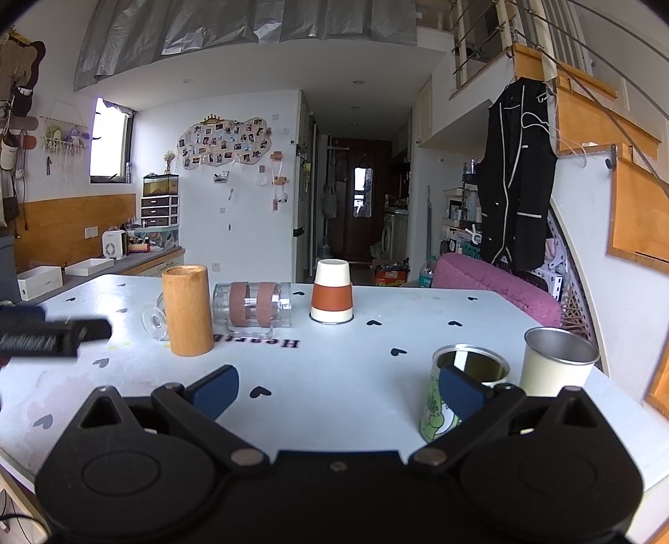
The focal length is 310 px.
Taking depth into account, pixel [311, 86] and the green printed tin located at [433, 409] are 2.67 metres apart.
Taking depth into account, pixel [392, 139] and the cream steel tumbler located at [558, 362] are 4.51 metres apart.
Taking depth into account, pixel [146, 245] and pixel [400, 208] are 2.81 metres apart.
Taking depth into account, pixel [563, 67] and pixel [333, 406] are 1.01 metres apart.
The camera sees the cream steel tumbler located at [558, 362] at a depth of 0.21 metres.
